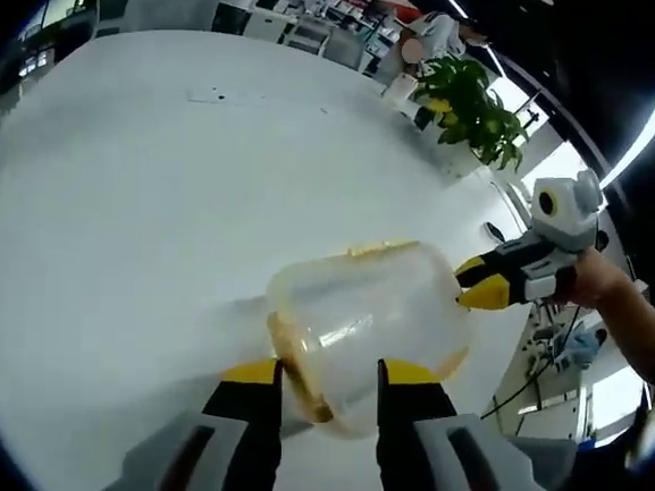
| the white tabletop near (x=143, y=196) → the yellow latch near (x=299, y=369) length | 8.0 inches |
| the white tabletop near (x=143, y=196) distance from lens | 6.9 inches |
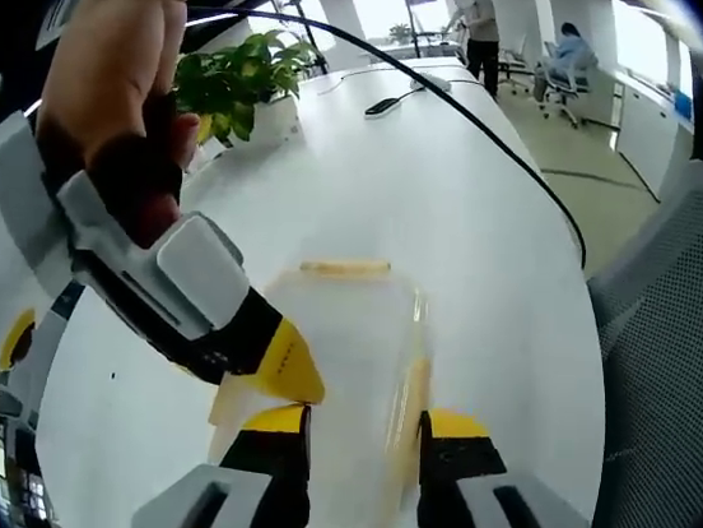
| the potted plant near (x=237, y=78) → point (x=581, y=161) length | 97.6 inches |
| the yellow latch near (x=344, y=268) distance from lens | 10.7 inches |
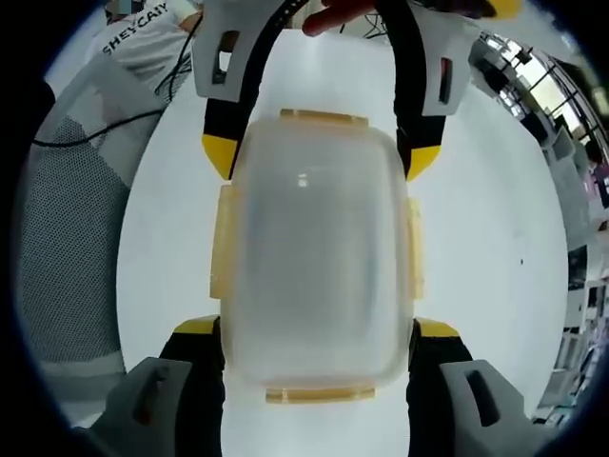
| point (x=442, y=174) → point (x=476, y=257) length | 4.5 inches |
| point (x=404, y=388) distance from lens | 5.9 inches |
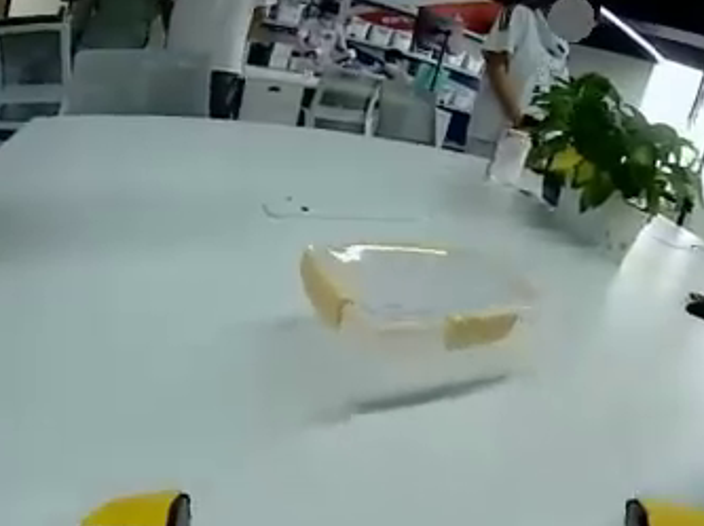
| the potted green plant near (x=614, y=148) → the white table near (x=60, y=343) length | 33.9 inches |
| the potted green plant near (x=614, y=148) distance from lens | 27.9 inches |
